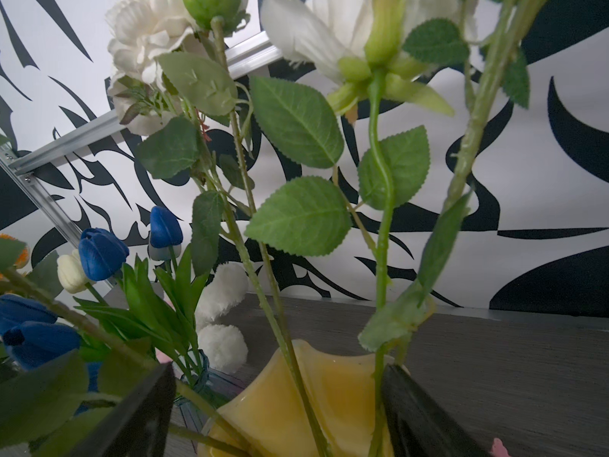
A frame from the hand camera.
(1) Distance of the vase near <331, 395> relative to the spot at pixel <90, 167>, in cm? A rough figure will do.
Solution: 68
(2) What's the length of the vector from the spot at pixel <572, 43> to the spot at pixel <327, 183>, in cm? A rough figure will do.
Solution: 30
(3) What's the z-distance of the vase near <331, 395> from the camera, in cm? A rough figure will do.
Solution: 18
(4) Camera distance of the spot at pixel <572, 43>, in cm? A rough figure will do.
Solution: 25
(5) Is it the spot at pixel <271, 23> or the spot at pixel <255, 405> that's closer to the camera?
Solution: spot at pixel <271, 23>
